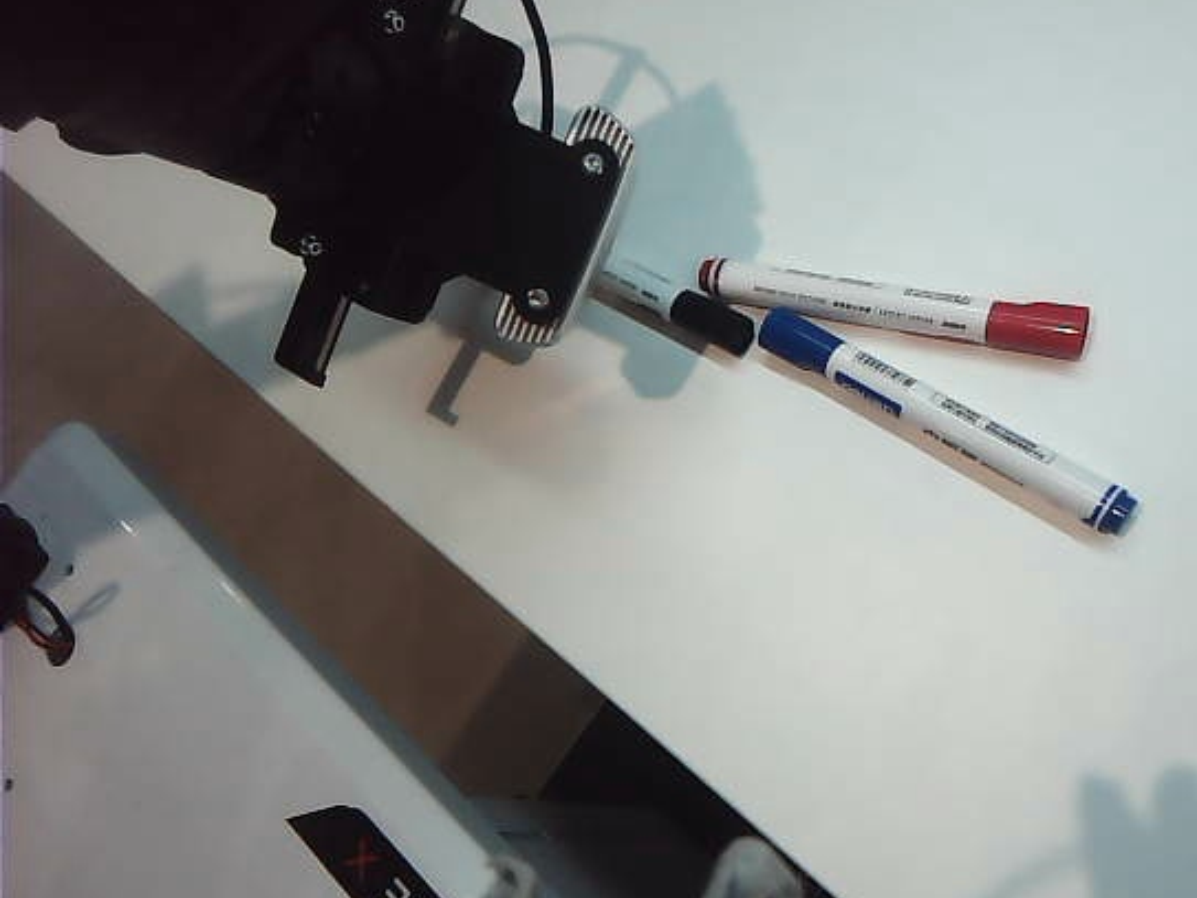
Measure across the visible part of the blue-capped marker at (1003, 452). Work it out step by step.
Actual size ≈ 14.4 cm
Edge pixels: (764, 325), (1132, 521)
Size in pixels = √((1132 - 764)² + (521 - 325)²) = 417 px
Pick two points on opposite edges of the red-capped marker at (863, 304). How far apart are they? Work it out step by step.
Actual size ≈ 14.2 cm
Edge pixels: (700, 283), (1084, 333)
Size in pixels = √((1084 - 700)² + (333 - 283)²) = 387 px
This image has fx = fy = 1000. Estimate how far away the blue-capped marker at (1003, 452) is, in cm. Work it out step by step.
Distance = focal length × actual size / size in pixels = 1000 × 14.4 / 417 = 34.5 cm
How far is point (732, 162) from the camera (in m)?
0.409
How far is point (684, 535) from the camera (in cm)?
37.9
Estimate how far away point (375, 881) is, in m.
0.398
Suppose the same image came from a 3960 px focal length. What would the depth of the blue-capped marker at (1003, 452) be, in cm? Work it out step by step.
Distance = focal length × actual size / size in pixels = 3960 × 14.4 / 417 = 136.7 cm
